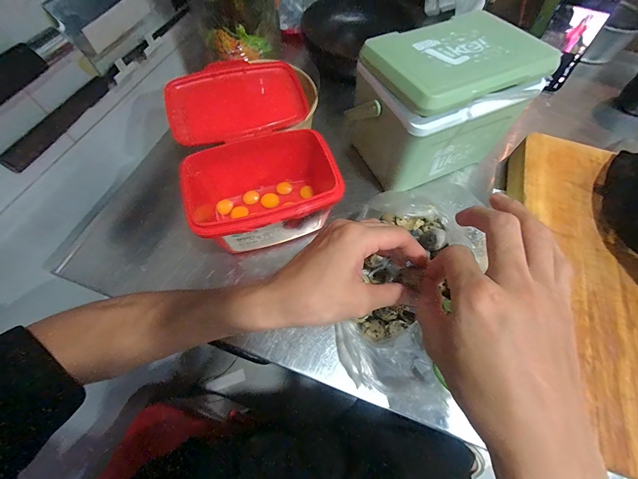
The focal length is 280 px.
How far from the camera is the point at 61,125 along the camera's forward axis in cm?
31.9

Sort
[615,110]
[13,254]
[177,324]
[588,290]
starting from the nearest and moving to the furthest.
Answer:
[177,324]
[588,290]
[13,254]
[615,110]

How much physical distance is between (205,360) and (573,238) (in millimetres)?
1030

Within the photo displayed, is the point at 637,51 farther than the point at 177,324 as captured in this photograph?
Yes

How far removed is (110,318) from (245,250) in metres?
0.142

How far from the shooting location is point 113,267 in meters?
0.439

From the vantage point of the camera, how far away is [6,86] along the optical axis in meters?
0.259

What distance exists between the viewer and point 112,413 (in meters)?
0.597

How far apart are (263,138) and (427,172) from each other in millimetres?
212

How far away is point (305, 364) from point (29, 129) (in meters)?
0.376

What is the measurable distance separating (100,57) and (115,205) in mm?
189

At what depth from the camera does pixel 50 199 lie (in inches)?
13.45

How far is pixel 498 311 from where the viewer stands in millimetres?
164

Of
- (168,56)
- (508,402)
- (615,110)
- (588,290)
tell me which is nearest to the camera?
(508,402)

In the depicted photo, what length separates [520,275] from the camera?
17.3cm

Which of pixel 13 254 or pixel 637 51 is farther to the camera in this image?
pixel 637 51

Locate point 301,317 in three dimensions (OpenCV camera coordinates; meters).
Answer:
(-0.014, 0.063, 0.229)

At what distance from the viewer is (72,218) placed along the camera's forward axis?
1.232 feet

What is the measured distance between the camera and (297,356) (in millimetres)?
301

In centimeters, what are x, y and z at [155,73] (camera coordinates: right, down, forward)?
(-23.8, -24.2, 41.4)

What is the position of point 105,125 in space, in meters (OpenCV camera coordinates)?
(-0.282, -0.149, 0.374)

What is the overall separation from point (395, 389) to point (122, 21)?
0.512 meters

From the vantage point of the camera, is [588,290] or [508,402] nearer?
[508,402]
